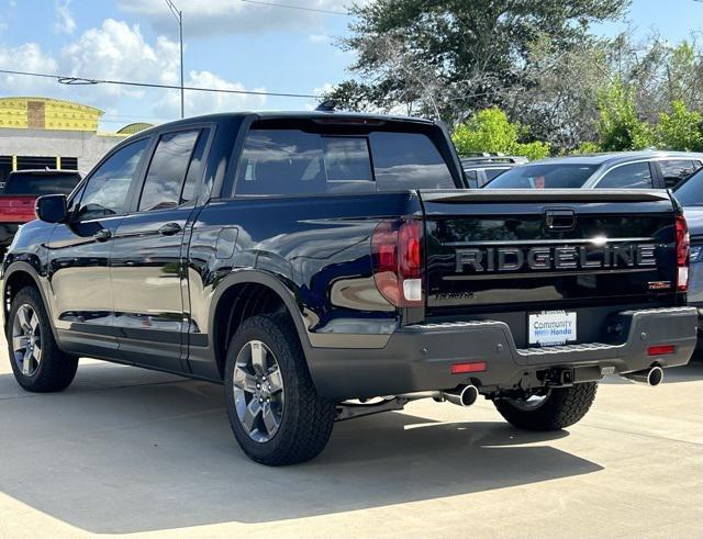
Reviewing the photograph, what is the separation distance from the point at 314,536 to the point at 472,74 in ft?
168

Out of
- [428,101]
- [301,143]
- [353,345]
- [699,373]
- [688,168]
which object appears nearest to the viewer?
[353,345]

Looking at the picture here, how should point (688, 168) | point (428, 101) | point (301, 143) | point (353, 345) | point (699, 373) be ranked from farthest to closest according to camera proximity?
point (428, 101) > point (688, 168) > point (699, 373) > point (301, 143) > point (353, 345)

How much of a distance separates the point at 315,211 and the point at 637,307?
1.85 metres

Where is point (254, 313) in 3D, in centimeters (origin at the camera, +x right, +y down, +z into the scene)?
(-56, 25, 649)

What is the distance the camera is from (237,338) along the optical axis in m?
6.16

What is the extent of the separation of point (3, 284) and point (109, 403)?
1554 millimetres

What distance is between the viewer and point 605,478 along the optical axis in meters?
5.88

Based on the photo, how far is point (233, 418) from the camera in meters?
6.24

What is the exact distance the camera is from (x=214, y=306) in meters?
6.39

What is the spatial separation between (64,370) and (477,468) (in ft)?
12.2

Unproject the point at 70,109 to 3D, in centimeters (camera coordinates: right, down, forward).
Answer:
(-1371, -783, 5506)

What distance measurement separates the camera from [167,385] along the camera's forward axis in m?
8.93

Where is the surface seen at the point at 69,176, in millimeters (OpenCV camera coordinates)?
(-5385, -1785, 21547)

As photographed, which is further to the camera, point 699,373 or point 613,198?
point 699,373

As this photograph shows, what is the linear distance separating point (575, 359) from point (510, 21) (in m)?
51.8

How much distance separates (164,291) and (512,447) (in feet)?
7.53

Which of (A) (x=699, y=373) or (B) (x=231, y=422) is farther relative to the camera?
(A) (x=699, y=373)

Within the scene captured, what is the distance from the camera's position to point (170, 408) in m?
7.91

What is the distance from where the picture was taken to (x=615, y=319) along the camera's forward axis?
5949mm

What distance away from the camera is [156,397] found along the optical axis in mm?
8391

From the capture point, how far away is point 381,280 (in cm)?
531

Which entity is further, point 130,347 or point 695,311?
point 130,347
